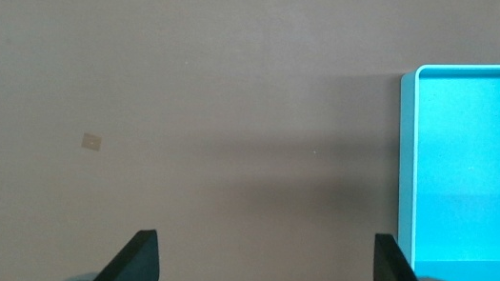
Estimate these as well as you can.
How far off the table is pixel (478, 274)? about 3.7 centimetres
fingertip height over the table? about 41.2 centimetres
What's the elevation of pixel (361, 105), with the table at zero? about 0.0 centimetres
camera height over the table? about 57.2 centimetres
